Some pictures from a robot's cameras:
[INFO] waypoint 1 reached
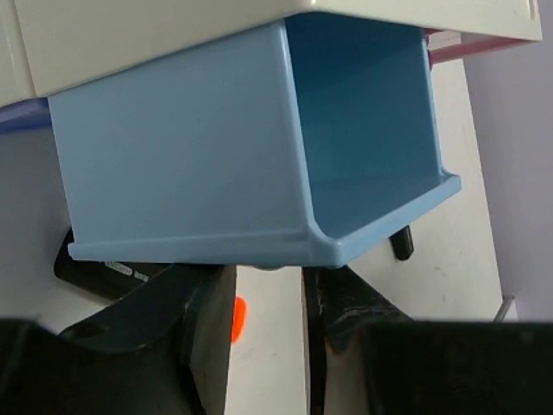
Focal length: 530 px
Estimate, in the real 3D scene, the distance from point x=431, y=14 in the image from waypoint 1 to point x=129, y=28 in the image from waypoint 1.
7.0 cm
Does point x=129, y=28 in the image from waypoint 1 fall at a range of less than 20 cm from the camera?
yes
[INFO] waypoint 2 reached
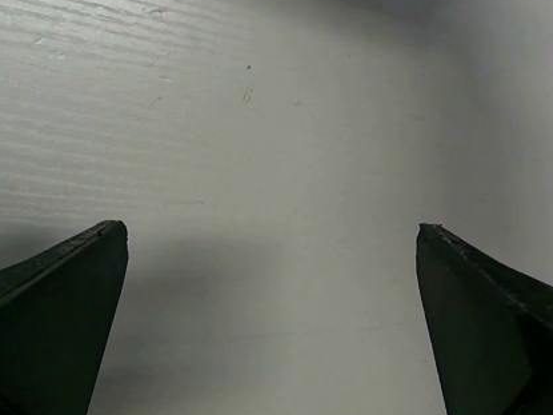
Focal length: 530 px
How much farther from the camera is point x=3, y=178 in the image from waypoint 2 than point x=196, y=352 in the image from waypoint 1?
9.8 cm
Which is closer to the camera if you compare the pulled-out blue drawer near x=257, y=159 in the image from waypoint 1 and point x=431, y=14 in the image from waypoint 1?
the pulled-out blue drawer near x=257, y=159 in the image from waypoint 1
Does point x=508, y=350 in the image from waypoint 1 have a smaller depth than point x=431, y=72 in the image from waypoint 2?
yes
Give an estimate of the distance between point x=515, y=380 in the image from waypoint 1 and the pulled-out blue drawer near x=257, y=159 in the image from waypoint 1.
6.7 cm
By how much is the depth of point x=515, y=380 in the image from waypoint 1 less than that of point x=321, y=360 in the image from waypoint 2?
24.2 cm
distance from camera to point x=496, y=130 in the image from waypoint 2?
31.3 cm
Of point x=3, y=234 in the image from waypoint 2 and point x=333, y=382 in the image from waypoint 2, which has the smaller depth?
point x=3, y=234 in the image from waypoint 2
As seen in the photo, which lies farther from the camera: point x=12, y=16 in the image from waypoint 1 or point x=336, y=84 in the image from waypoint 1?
point x=336, y=84 in the image from waypoint 1
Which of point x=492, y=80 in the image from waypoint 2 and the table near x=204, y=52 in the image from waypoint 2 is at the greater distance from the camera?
point x=492, y=80 in the image from waypoint 2
